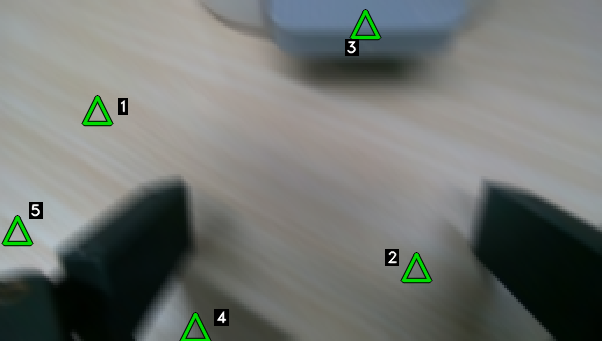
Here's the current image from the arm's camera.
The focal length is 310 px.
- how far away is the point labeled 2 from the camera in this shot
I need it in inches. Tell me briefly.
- The camera is 3.8 inches from the point labeled 2.
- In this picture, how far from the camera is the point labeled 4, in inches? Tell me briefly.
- It's 3.5 inches away.
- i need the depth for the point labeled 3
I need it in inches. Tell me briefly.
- I'd estimate 3.9 inches.
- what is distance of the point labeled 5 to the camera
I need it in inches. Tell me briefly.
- 4.0 inches, roughly.
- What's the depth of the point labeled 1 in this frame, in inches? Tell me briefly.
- Looks like 4.9 inches.
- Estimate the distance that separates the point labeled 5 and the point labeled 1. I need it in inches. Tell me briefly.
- 2.0 inches
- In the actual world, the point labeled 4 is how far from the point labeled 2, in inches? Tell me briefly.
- Best guess: 2.7 inches.
